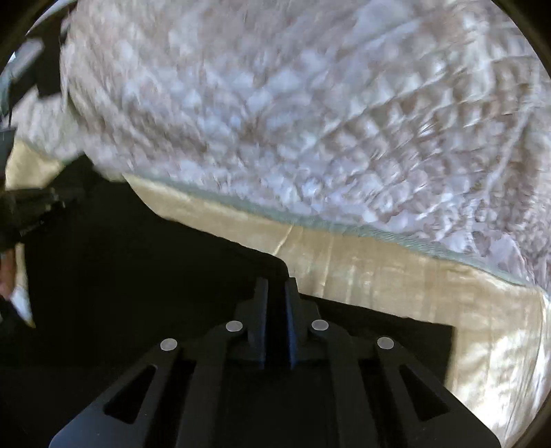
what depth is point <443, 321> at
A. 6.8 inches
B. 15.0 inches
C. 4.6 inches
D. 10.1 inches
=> C
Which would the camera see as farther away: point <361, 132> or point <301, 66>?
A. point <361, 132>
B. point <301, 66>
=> A
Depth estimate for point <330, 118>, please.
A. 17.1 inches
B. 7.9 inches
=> B
